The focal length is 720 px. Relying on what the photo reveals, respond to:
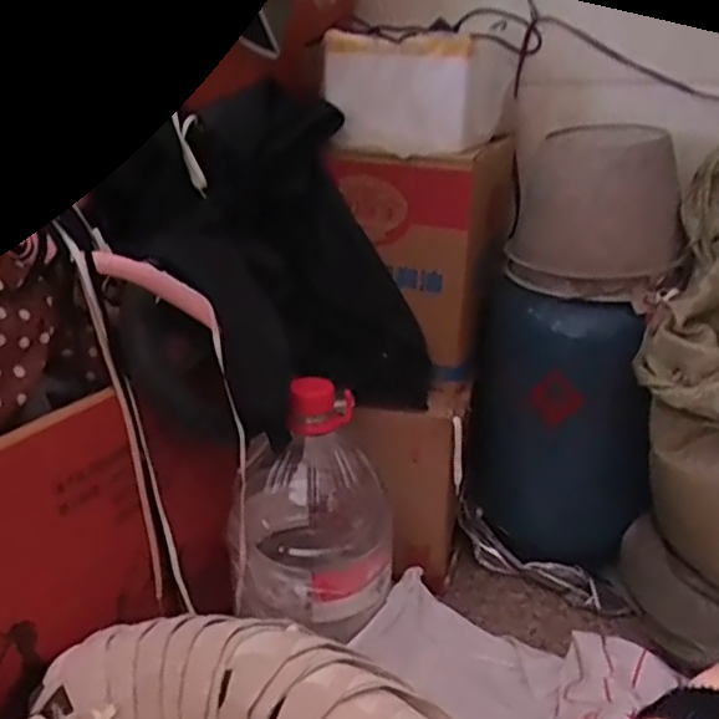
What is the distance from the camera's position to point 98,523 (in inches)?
30.69

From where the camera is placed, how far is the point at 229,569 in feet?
3.242

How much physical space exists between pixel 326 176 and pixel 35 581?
636 millimetres

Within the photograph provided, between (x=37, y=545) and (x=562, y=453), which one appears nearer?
(x=37, y=545)

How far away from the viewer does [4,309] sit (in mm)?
700

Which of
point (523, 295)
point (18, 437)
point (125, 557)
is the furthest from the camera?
point (523, 295)

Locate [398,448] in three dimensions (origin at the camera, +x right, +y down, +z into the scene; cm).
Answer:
(5.8, 13.2, 107.0)

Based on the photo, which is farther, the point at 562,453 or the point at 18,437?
the point at 562,453

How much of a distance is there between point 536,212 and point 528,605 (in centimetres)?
63.6

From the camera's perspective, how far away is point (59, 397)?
0.778 metres

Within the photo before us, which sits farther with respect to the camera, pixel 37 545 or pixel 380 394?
pixel 380 394

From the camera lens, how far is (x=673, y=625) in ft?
3.384

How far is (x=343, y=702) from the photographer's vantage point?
65.9 cm

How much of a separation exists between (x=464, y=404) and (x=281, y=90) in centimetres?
51.9

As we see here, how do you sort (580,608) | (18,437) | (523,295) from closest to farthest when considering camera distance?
(18,437) → (523,295) → (580,608)

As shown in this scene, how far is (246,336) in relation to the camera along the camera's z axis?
91.1 cm

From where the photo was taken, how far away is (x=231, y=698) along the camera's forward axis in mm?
675

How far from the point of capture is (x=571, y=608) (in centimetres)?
117.3

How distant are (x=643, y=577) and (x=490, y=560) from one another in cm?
25.5

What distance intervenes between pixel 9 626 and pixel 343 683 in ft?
1.055

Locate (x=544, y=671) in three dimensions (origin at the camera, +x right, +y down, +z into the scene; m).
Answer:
(0.262, 0.442, 1.024)

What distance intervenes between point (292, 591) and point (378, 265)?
0.473m

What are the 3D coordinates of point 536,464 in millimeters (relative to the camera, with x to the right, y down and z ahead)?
(292, 173, 1188)
